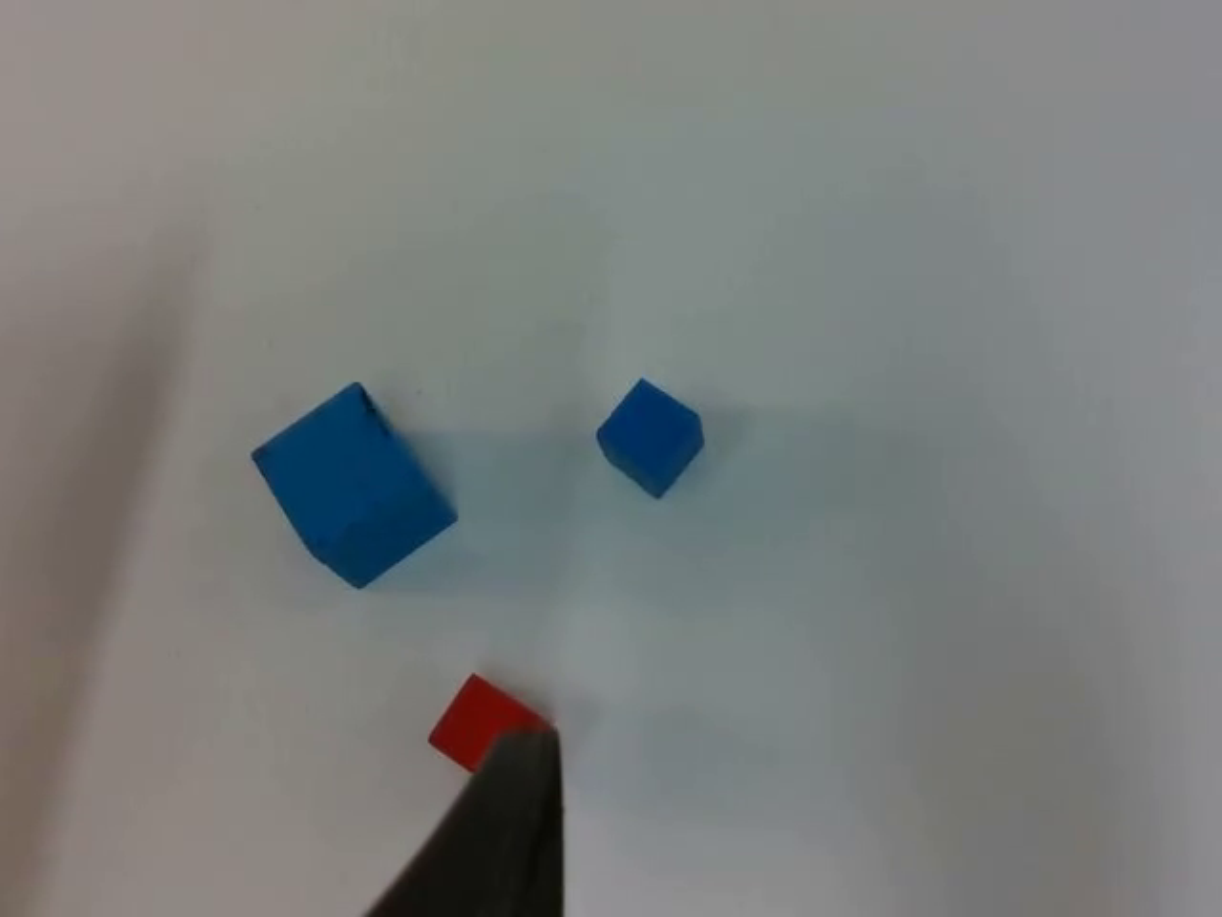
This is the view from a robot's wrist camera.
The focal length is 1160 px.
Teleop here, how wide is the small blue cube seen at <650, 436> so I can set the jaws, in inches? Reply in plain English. The width across the small blue cube seen at <650, 436> works out to 1.4 in.
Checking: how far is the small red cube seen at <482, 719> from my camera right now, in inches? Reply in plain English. The distance from the camera to the small red cube seen at <482, 719> comes out to 16.0 in.
